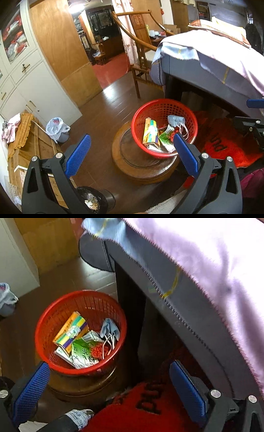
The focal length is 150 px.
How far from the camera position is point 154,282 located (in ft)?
0.596

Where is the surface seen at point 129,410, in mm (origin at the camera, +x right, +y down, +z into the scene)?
(0, 157, 248)

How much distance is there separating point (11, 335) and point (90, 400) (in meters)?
0.944

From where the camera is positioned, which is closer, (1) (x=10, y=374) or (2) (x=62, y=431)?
(2) (x=62, y=431)

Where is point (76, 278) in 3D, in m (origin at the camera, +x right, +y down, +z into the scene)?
(-0.500, -0.429, 1.283)

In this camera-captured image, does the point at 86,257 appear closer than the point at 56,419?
No

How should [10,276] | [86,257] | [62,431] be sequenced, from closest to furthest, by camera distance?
[62,431] < [86,257] < [10,276]

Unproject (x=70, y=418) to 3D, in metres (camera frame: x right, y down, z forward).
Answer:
(-0.094, 0.157, 0.200)

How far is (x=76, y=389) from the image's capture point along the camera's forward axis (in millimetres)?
425

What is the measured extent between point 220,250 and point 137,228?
0.340 feet

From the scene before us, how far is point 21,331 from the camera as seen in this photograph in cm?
95.6

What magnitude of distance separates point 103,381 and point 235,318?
0.421 meters

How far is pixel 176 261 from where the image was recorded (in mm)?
137

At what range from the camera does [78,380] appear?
43.7 cm

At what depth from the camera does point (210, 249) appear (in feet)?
0.407

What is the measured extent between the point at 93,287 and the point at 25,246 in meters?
0.863

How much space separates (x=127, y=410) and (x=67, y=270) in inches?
57.60

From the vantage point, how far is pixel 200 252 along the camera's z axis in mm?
127

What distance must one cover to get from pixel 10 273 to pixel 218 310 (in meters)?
1.412

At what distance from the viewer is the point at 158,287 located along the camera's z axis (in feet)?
0.590

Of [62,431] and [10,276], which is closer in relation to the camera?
[62,431]

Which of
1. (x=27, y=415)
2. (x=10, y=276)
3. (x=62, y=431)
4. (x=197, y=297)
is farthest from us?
(x=10, y=276)

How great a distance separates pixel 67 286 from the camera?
1.230 meters
